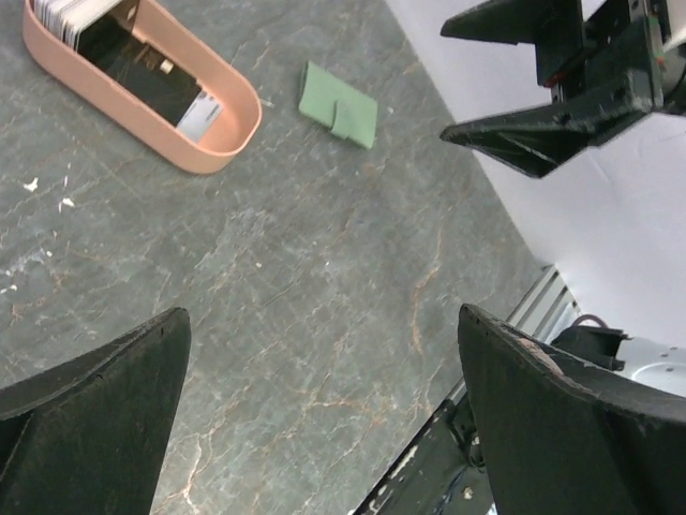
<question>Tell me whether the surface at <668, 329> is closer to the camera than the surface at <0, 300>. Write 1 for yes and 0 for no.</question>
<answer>0</answer>
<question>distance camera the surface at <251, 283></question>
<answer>approx. 16.0 in</answer>
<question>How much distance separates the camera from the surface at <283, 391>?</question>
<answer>approx. 15.3 in</answer>
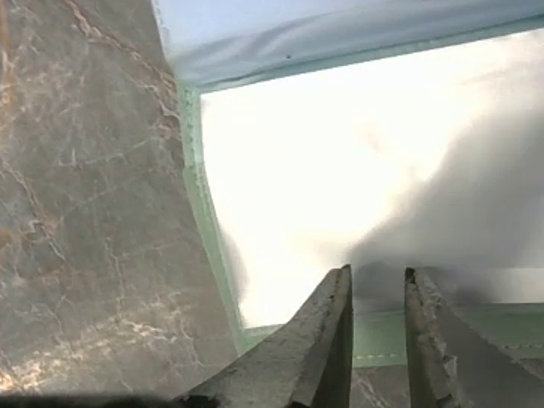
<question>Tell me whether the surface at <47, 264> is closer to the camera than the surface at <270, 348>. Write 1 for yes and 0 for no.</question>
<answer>0</answer>
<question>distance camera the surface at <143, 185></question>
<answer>approx. 7.1 in</answer>
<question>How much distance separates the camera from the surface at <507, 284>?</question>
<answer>approx. 5.6 in</answer>
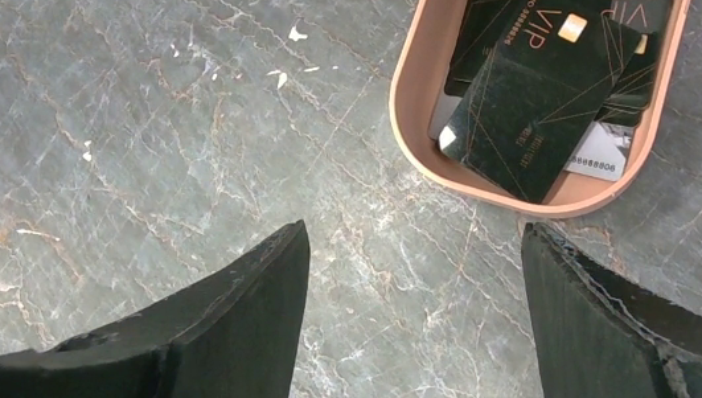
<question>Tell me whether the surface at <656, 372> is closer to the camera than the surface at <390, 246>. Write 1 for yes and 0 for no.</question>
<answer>1</answer>
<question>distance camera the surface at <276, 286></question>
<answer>approx. 4.7 in</answer>
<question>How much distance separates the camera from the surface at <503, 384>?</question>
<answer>approx. 9.3 in</answer>
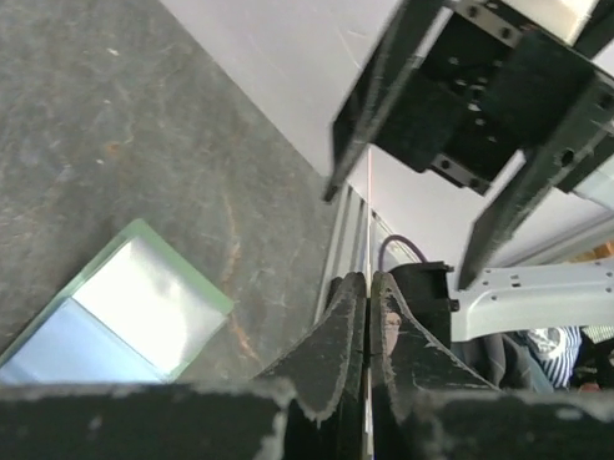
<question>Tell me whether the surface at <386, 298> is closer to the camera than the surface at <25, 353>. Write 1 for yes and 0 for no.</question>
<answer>1</answer>
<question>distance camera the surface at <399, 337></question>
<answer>approx. 3.7 in</answer>
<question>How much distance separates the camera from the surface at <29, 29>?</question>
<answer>approx. 19.2 in</answer>
